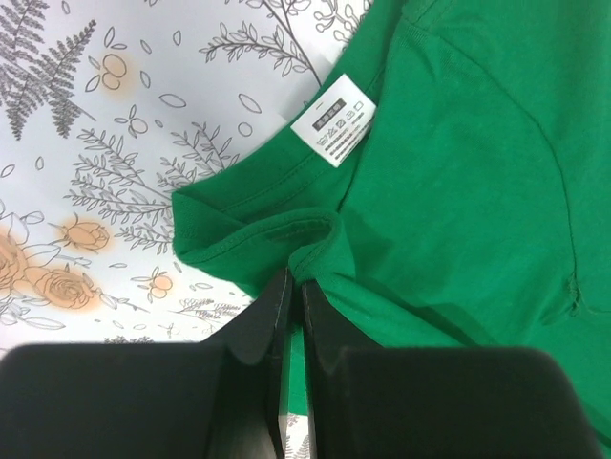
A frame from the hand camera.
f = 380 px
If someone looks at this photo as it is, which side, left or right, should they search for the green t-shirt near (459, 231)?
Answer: right
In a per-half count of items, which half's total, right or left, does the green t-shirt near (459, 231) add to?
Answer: right
